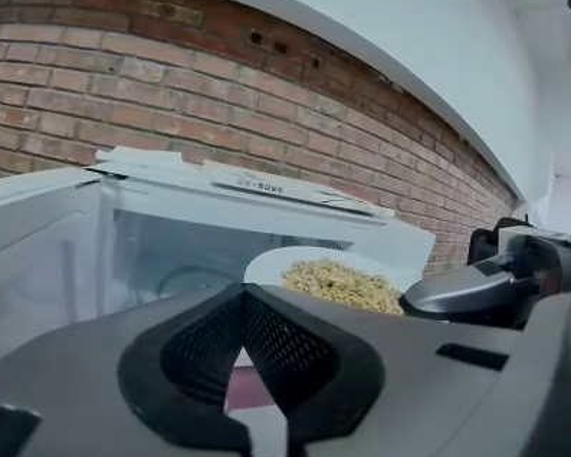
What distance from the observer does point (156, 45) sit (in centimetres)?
33.6

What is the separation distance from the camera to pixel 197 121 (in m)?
0.45

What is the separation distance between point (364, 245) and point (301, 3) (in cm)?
52.3

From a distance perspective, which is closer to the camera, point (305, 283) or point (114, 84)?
point (305, 283)

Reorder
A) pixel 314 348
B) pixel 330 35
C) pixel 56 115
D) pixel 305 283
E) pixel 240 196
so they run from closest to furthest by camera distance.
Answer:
pixel 314 348
pixel 305 283
pixel 240 196
pixel 56 115
pixel 330 35

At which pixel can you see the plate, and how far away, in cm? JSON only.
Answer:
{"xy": [334, 282], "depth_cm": 16.8}

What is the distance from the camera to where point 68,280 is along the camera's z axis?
11.4 cm

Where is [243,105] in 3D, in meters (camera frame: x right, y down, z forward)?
(-0.099, -0.313, 0.487)

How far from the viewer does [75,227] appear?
109 mm

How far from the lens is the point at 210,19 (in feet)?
1.19

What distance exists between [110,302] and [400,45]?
860 mm

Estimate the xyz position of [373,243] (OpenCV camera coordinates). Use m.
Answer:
(0.121, 0.023, 0.304)

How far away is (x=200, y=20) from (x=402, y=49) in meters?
0.58

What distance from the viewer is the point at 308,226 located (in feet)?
0.80

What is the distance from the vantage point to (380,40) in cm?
44.3

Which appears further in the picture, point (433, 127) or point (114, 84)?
point (433, 127)

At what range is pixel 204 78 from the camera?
1.377ft

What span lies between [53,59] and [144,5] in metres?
0.28
